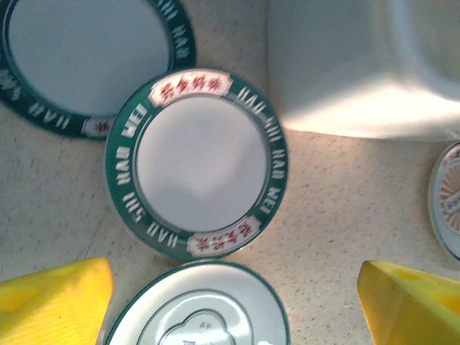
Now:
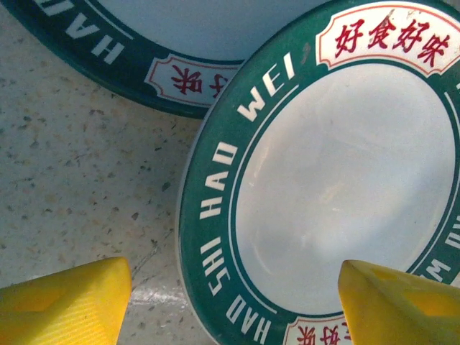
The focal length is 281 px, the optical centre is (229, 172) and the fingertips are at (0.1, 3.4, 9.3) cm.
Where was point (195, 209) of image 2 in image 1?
[114, 180]
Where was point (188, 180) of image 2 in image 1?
[106, 167]
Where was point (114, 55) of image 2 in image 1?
[65, 124]
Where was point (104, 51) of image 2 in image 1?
[61, 123]
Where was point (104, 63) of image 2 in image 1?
[61, 129]
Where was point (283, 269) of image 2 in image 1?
[177, 207]
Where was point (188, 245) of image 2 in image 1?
[115, 198]
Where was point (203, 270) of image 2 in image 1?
[126, 210]
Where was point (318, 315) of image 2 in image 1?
[208, 231]
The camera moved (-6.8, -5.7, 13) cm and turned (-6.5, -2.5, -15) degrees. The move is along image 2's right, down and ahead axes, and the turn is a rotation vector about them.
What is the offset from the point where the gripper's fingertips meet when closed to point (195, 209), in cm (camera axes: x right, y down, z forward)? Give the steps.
Match in image 1: (114, 180)
Lens distortion: small
With the camera's turn undone = (114, 180) rotated by (6.5, 2.5, 15) degrees = (133, 120)
Shift in y = 120 - 209 = -89 px
Pixels from centre = 120 - 172 = -52 px
Depth = (focal length * move down - pixels from centre * move ahead) / shift = (281 * (-5.7) - (-52) * 13) / (-89) = (-1601.7 - (-676)) / (-89) = -925.7 / (-89) = 10.4 cm
Right of the camera = (x - centre x) * depth / focal length = (195 - 229) * 10.4 / 281 = -1.3 cm
Down from the camera = (y - centre y) * depth / focal length = (209 - 172) * 10.4 / 281 = 1.4 cm
Offset = (right, down, depth) - fingertips = (-1.3, 1.4, 10.4) - (0.1, 3.4, 9.3) = (-1.4, -2.0, 1.1) cm
Would the fingertips close on that exact spot? no
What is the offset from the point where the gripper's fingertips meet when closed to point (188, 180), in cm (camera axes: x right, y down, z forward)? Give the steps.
Match in image 1: (106, 167)
Lens distortion: small
With the camera's turn undone = (106, 167) rotated by (6.5, 2.5, 15) degrees = (128, 105)
Shift in y = 105 - 180 = -75 px
Pixels from centre = 105 - 172 = -67 px
Depth = (focal length * move down - pixels from centre * move ahead) / shift = (281 * (-5.7) - (-67) * 13) / (-75) = (-1601.7 - (-871)) / (-75) = -730.7 / (-75) = 9.7 cm
Right of the camera = (x - centre x) * depth / focal length = (188 - 229) * 9.7 / 281 = -1.4 cm
Down from the camera = (y - centre y) * depth / focal length = (180 - 172) * 9.7 / 281 = 0.3 cm
Offset = (right, down, depth) - fingertips = (-1.4, 0.3, 9.7) - (0.1, 3.4, 9.3) = (-1.5, -3.1, 0.4) cm
Would the fingertips close on that exact spot? no
